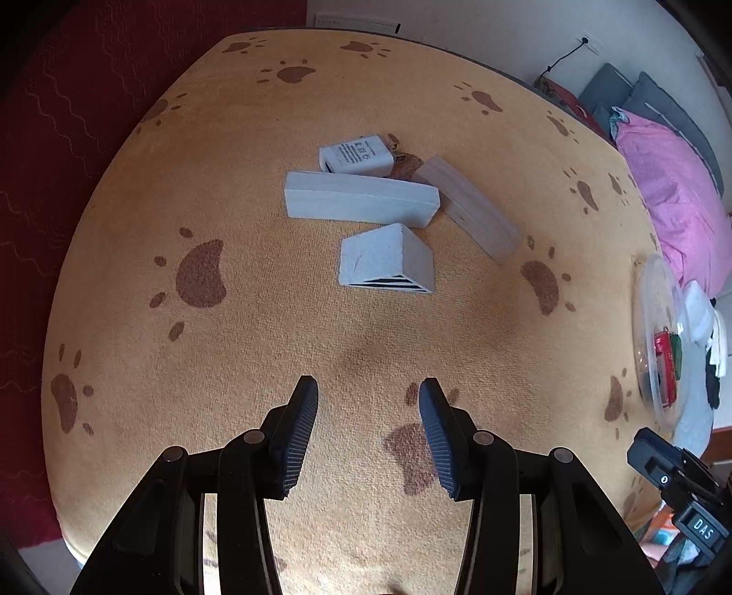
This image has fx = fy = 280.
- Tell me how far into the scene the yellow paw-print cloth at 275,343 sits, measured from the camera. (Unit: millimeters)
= 150
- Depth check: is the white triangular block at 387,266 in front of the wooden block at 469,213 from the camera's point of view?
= Yes
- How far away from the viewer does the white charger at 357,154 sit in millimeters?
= 165
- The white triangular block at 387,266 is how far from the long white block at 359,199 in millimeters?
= 43
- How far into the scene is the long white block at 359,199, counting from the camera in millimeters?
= 152
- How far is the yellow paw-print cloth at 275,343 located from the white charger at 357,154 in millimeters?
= 129
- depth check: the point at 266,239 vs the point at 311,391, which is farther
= point at 266,239
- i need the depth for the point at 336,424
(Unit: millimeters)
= 145
